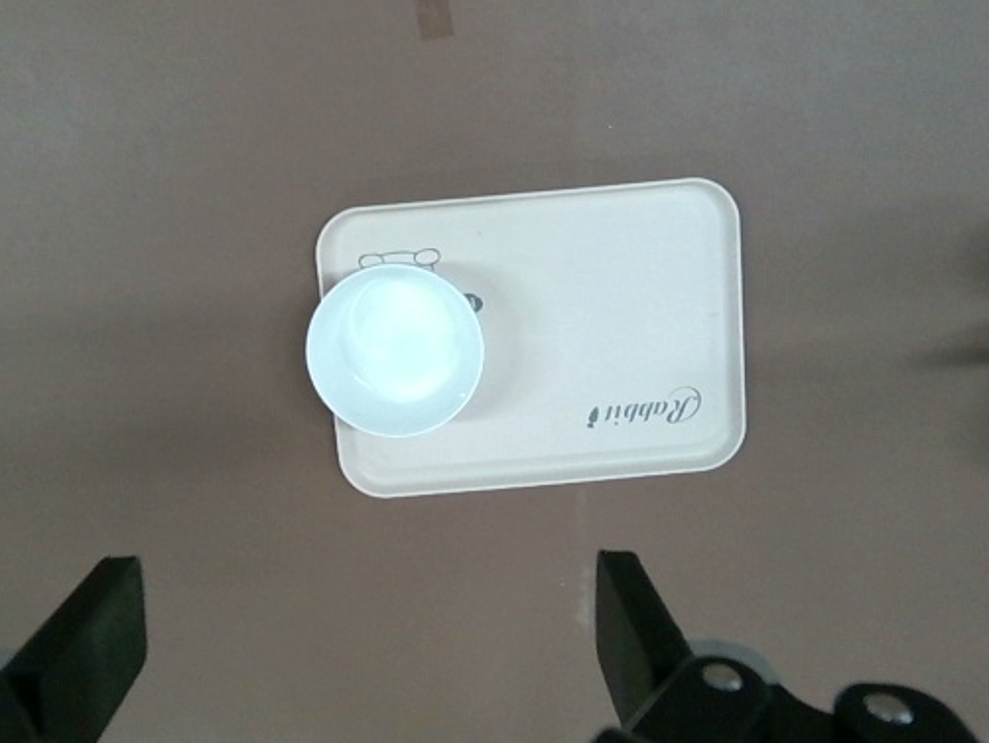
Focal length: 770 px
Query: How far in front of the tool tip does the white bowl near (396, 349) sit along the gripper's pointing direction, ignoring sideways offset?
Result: 39cm.
